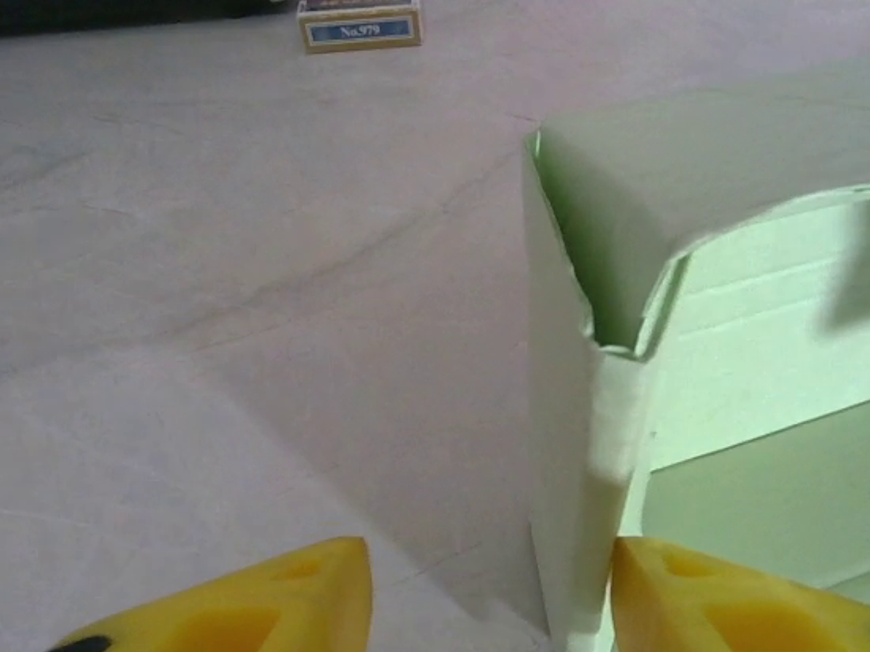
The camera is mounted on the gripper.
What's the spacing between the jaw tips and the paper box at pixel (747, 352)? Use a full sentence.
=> From the end effector fingertips to the paper box at pixel (747, 352) it is 7.3 centimetres.
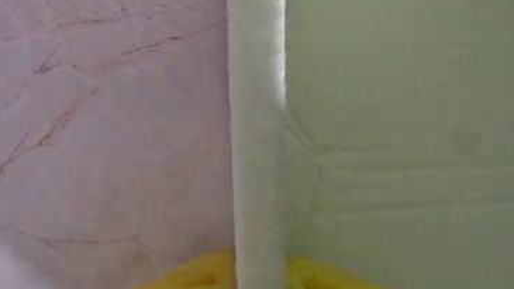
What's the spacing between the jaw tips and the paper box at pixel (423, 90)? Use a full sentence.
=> From the end effector fingertips to the paper box at pixel (423, 90) it is 4.5 centimetres.
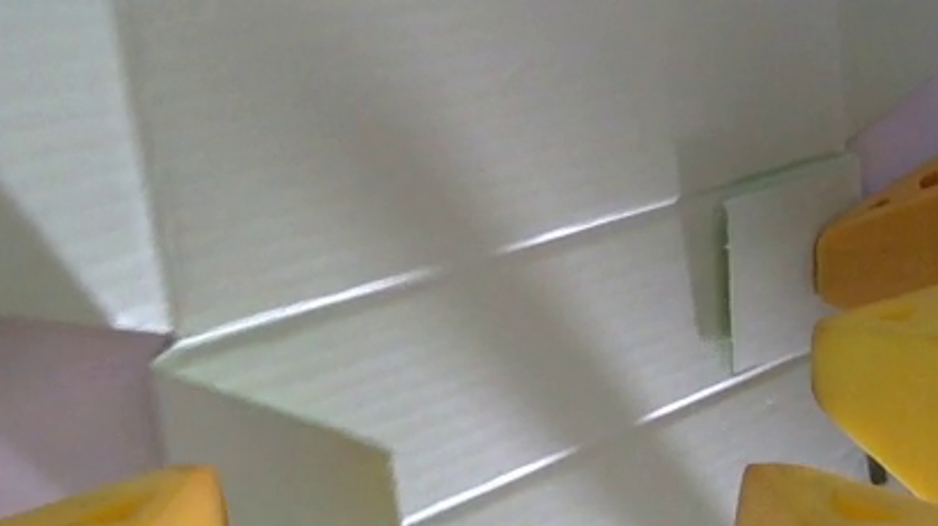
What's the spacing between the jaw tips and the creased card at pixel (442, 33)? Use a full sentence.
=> From the end effector fingertips to the creased card at pixel (442, 33) it is 7.3 centimetres.
